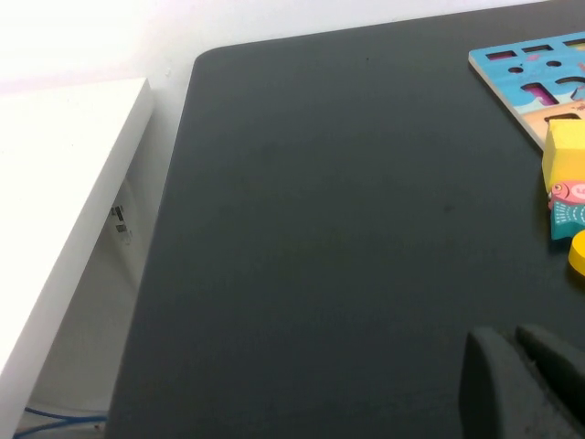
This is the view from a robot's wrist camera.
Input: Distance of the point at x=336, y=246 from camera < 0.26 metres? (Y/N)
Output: N
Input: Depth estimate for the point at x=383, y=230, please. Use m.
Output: 0.352 metres, roughly.
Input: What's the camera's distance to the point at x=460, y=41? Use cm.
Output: Somewhere near 56.7 centimetres.
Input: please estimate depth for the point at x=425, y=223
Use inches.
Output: Roughly 13.9 inches from the viewpoint.
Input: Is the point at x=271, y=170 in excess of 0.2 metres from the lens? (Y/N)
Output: Y
